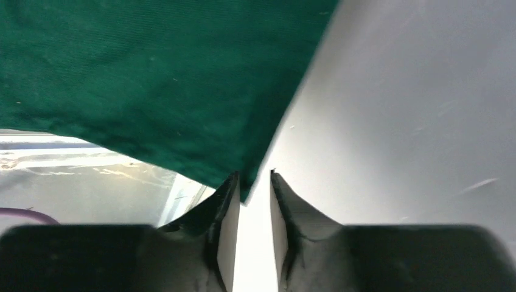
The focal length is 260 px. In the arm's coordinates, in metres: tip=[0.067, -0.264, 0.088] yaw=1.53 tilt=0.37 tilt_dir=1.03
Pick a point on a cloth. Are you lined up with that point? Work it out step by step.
Cloth: at (160, 78)
Going straight down, the gripper lands at: (220, 84)
Error right in the picture ≈ -0.038 m
Error up in the picture ≈ 0.005 m
Picture right, in the arm's axes = (cos(yaw), sin(yaw)) = (cos(1.53), sin(1.53)) = (0.041, 0.999)
Picture up, in the arm's axes = (-sin(yaw), cos(yaw)) = (-0.999, 0.041)
Move = error right × picture right + error up × picture up = -0.038 × (0.041, 0.999) + 0.005 × (-0.999, 0.041) = (-0.007, -0.038) m
Goal = tip + move = (0.067, -0.264) + (-0.007, -0.038) = (0.060, -0.302) m
Distance to move = √((-0.007)² + (-0.038)²) = 0.039 m
Lined up (within 0.02 m)? 0.039 ≥ 0.02, so no
